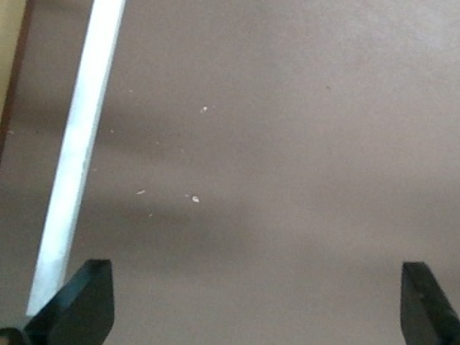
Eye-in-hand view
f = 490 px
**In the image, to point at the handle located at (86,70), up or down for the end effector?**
up

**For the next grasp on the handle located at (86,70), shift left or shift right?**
left

